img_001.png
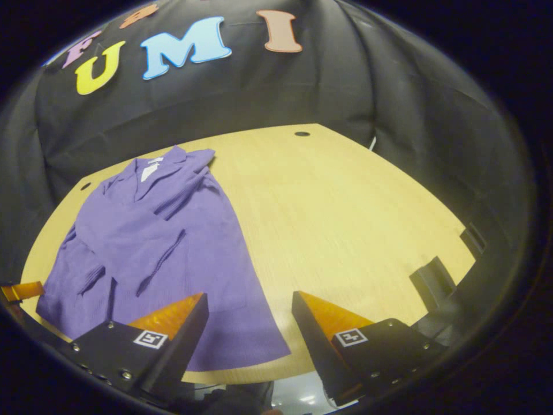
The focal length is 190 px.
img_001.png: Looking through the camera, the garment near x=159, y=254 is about 20.4 cm away.
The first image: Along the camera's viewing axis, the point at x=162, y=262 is 19.9 cm out.
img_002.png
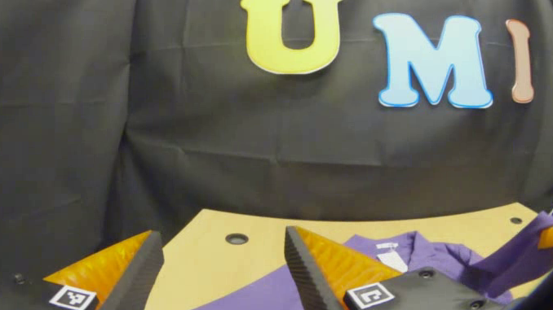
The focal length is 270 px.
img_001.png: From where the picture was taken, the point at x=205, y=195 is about 31.9 cm away.
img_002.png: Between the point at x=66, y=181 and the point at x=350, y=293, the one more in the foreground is the point at x=350, y=293.
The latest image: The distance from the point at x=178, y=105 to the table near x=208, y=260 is 65.6 cm.
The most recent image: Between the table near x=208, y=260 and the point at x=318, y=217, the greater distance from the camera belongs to the point at x=318, y=217.
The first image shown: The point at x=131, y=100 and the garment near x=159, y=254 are 71.9 cm apart.
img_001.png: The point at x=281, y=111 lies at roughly 64.6 cm from the camera.
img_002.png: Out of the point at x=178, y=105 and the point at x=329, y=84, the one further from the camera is the point at x=178, y=105.
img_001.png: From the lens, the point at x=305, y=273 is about 20.4 cm away.
